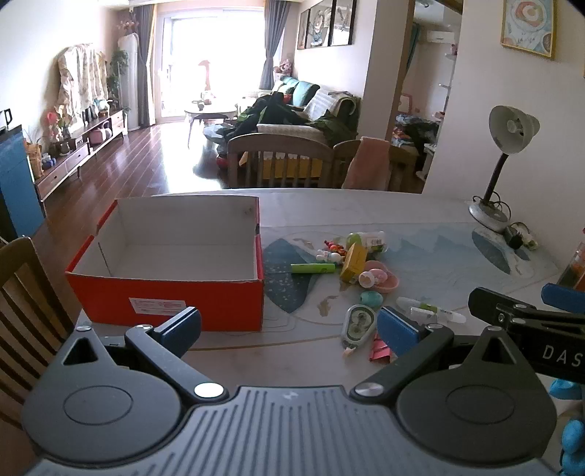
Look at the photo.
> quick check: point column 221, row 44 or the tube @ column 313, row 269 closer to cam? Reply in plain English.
Of point column 221, row 44 and the tube @ column 313, row 269, the camera is closer to the tube @ column 313, row 269.
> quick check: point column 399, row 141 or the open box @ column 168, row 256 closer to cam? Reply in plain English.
Of point column 399, row 141 and the open box @ column 168, row 256, the camera is closer to the open box @ column 168, row 256.
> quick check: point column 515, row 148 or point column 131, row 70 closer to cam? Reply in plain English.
Of point column 515, row 148 and point column 131, row 70, the camera is closer to point column 515, row 148.
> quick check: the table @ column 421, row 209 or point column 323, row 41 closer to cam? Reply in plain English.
Of the table @ column 421, row 209 and point column 323, row 41, the camera is closer to the table @ column 421, row 209.
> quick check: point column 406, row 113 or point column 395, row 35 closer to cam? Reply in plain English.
Of point column 406, row 113 and point column 395, row 35, the camera is closer to point column 395, row 35.
